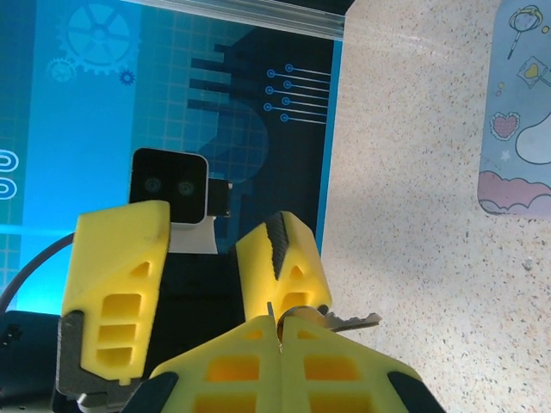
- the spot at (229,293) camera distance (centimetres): 17.2
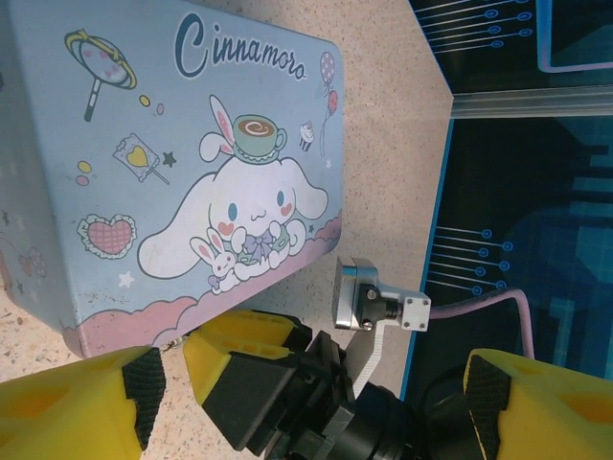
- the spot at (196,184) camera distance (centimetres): 15.0
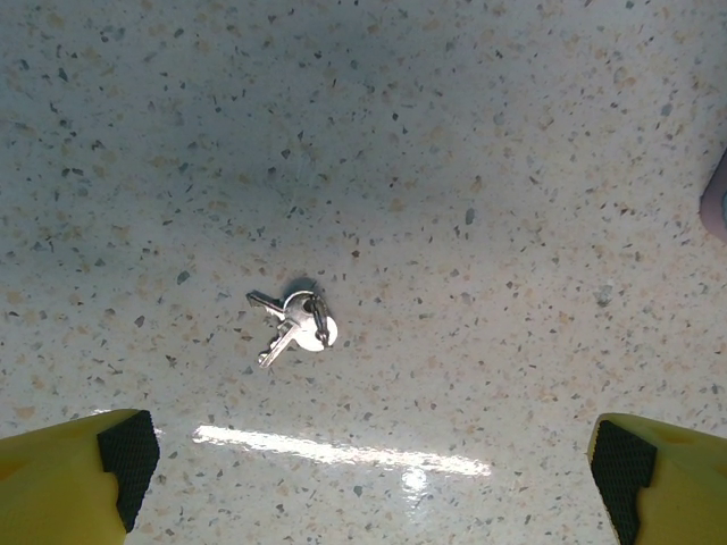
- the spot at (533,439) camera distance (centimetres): 17.1
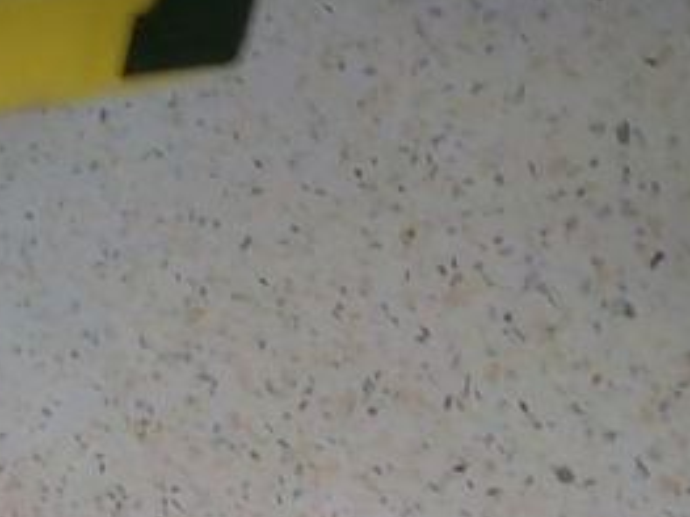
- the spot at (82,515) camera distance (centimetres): 28.2
